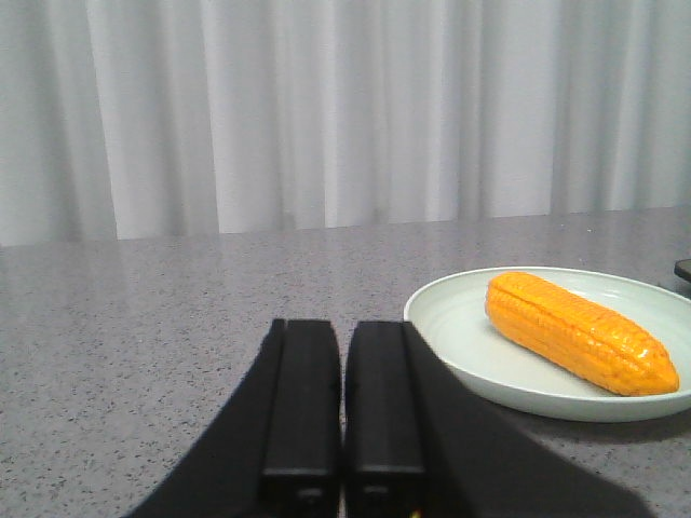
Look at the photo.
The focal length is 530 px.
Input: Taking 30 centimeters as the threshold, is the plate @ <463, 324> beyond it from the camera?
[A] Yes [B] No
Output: A
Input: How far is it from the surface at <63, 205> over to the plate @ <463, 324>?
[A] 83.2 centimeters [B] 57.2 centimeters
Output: B
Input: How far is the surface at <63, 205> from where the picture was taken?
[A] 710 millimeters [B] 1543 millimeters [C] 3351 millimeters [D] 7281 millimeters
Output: A
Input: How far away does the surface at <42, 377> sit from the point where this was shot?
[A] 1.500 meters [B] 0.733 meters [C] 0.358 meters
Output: C
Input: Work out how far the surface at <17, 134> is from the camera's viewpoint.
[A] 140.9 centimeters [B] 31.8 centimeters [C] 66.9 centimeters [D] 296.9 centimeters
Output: C
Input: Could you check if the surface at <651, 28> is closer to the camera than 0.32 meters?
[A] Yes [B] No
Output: B
